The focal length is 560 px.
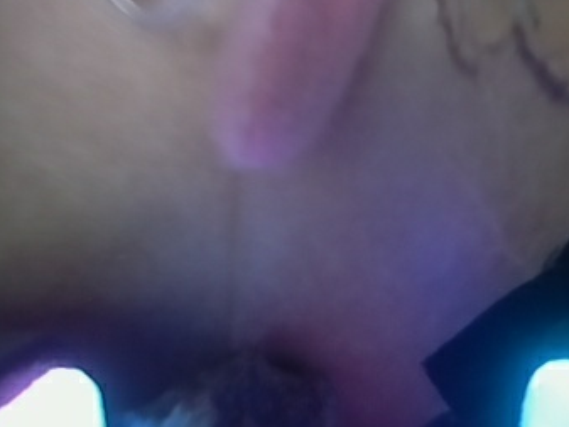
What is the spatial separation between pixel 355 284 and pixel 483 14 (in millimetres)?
53

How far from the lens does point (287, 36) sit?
8.7 cm

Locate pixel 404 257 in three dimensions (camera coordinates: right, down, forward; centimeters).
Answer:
(2.2, 0.8, 10.5)

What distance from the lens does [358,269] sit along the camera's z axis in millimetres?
106

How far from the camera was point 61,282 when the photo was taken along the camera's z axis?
0.358 feet

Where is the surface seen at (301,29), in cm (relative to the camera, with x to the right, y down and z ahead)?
(0.3, -2.9, 8.7)

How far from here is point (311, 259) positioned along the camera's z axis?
105 mm

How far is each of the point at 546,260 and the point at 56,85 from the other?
9.5 centimetres

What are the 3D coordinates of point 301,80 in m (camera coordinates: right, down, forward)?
(0.003, -0.022, 0.090)

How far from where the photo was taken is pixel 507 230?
0.103 m

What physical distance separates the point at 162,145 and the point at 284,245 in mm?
29

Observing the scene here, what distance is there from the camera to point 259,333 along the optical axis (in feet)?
0.361

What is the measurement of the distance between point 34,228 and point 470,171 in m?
0.083

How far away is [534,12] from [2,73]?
0.307 ft

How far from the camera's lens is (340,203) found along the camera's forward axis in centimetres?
10.2

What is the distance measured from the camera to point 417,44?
0.307 feet

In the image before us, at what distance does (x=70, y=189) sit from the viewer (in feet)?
0.339
